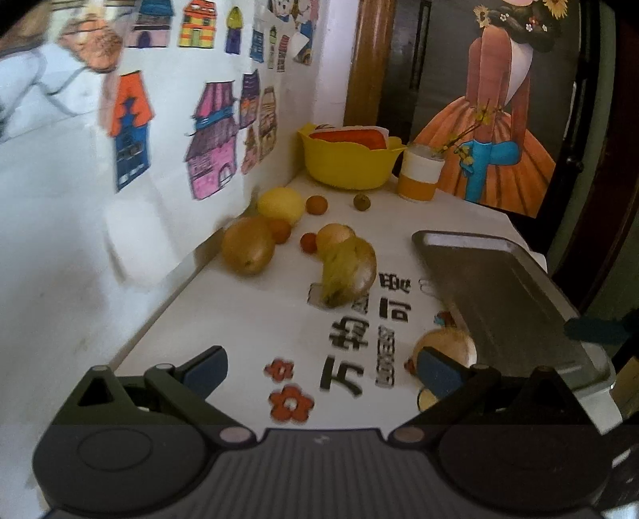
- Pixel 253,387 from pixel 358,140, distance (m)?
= 0.460
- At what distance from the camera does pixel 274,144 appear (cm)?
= 41.2
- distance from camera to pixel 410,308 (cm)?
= 29.5
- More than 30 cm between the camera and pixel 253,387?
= Nope.
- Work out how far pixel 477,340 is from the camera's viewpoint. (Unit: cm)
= 26.2
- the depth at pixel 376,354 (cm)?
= 24.0
